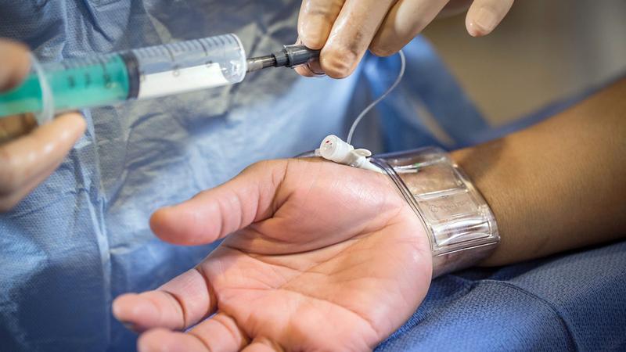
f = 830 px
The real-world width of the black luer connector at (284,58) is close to 0.9 centimetres.
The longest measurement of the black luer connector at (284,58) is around 3.1 centimetres.
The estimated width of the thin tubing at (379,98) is 0.2 centimetres.
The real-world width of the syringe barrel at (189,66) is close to 2.0 centimetres.
